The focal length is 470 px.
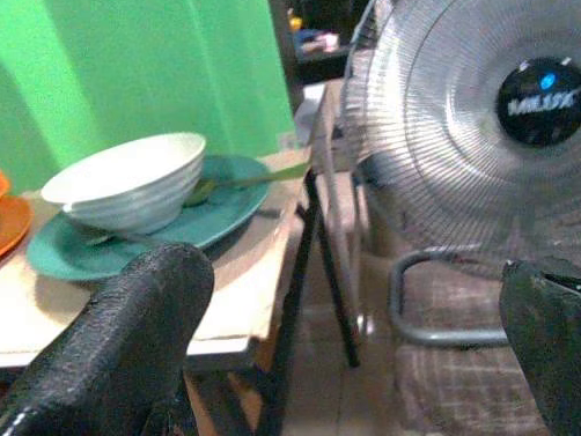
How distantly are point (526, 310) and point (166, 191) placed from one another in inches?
12.56

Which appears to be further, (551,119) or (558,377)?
(551,119)

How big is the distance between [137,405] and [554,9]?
0.50m

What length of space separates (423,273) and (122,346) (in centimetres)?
66.8

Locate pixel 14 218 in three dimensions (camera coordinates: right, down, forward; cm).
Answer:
(-27.6, 0.0, 48.2)

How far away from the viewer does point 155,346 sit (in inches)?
2.92

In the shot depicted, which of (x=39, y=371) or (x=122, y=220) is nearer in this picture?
(x=39, y=371)

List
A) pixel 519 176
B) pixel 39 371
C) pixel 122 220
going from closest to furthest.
pixel 39 371 → pixel 122 220 → pixel 519 176

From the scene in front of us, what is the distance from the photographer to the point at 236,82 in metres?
0.52

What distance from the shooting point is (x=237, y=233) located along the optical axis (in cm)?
38.7

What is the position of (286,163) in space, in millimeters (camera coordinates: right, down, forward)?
(-4, -59, 513)

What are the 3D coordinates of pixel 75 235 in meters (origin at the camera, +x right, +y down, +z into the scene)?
(-0.185, 0.015, 0.411)

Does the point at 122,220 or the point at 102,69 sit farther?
the point at 102,69

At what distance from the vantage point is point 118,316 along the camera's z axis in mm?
69

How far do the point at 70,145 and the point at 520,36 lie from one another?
523mm

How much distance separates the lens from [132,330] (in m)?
0.07

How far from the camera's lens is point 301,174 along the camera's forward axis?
455mm

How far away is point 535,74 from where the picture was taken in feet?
1.44

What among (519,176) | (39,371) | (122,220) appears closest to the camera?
(39,371)

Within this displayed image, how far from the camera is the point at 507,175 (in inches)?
19.37

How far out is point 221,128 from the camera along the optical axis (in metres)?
0.55

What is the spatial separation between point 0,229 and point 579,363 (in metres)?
0.52

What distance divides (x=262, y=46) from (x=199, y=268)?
441 millimetres
